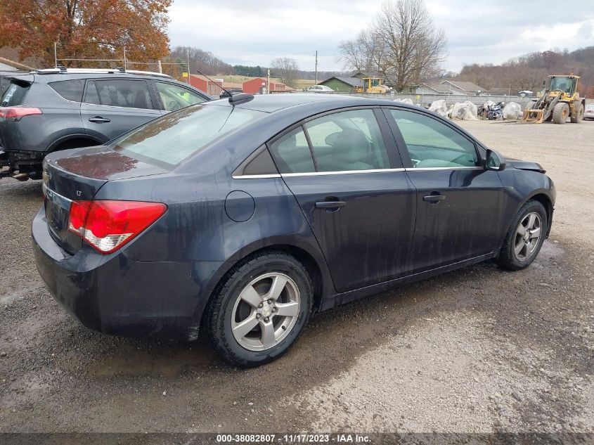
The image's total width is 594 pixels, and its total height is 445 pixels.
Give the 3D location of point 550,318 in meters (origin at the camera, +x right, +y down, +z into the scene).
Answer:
(1.93, 0.74, 3.60)

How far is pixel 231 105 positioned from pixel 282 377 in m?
1.91

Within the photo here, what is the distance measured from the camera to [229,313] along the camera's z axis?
8.65ft

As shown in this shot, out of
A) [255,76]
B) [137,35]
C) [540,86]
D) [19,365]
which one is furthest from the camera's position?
[540,86]

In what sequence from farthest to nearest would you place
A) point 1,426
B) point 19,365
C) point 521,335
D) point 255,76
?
point 255,76
point 521,335
point 19,365
point 1,426

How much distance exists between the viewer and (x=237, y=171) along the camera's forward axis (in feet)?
8.72

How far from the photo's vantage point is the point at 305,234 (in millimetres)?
2809

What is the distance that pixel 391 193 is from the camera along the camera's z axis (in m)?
3.21

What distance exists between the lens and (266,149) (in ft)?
9.19

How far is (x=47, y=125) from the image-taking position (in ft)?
19.8

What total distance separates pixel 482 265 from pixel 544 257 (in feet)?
2.67

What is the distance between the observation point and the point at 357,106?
10.9ft

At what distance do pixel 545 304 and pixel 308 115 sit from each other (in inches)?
98.9

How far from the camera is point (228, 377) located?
2.76 metres

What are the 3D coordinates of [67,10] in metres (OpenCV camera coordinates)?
(-11.86, -10.99, 24.36)

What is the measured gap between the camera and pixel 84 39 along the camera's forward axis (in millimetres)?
24297

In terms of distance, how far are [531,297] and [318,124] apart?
7.84 feet

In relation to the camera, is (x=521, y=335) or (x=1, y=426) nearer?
(x=1, y=426)

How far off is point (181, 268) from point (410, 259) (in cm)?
174

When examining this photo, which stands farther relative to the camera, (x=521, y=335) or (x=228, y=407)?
(x=521, y=335)

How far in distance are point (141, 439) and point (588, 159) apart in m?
14.1

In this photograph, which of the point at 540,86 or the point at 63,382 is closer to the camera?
the point at 63,382

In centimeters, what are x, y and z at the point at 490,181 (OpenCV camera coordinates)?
(159, -34, 386)
